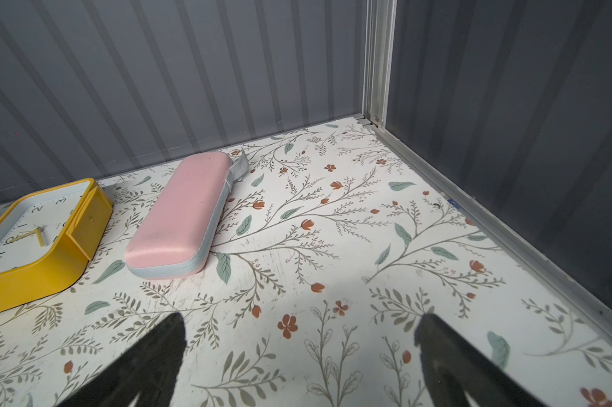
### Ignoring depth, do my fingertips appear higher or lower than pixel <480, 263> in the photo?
lower

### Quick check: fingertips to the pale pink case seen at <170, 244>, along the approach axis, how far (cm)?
11.6 cm

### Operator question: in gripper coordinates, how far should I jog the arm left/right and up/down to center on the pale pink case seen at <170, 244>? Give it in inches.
5.0 in to the left, 2.1 in down

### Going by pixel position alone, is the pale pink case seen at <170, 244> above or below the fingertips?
above

